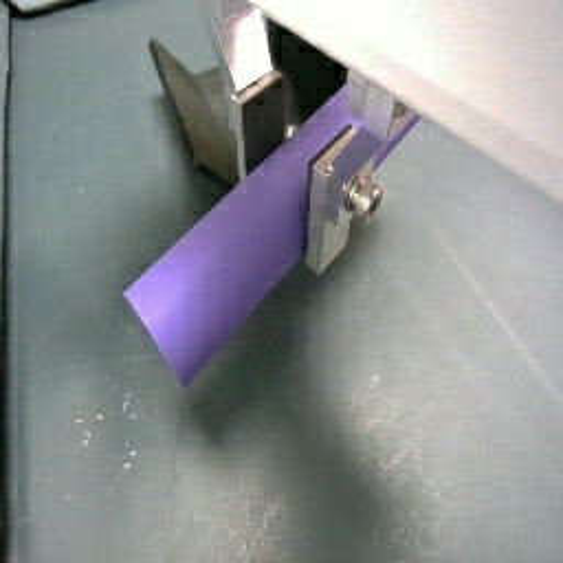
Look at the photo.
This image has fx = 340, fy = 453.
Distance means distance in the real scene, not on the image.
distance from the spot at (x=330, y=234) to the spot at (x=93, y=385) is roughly 0.136 m
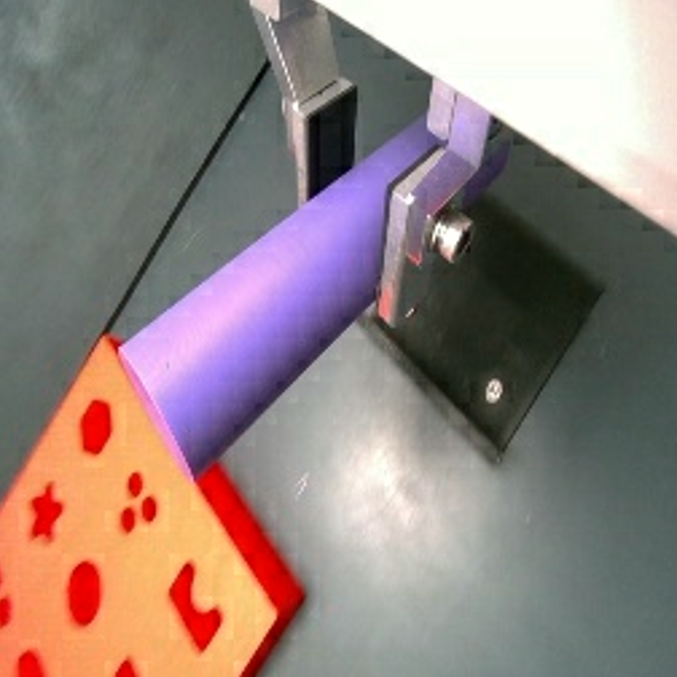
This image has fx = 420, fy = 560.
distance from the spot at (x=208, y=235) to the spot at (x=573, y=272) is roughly 0.305 m
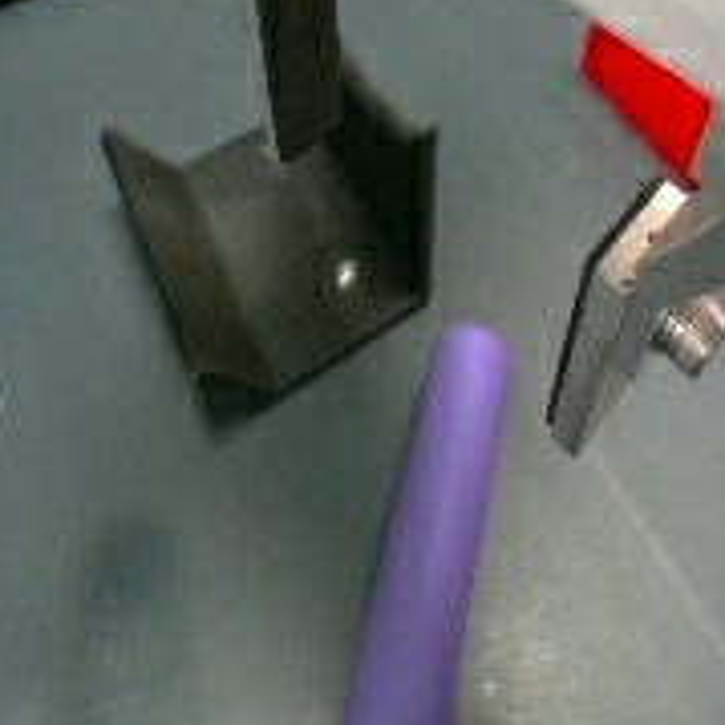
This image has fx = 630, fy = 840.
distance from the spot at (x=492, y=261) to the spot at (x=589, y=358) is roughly 0.182 m
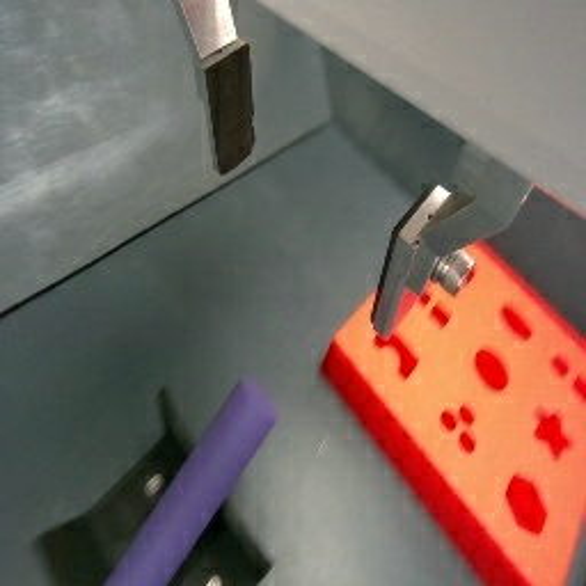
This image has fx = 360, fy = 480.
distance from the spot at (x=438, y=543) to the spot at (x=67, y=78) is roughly 0.492 m
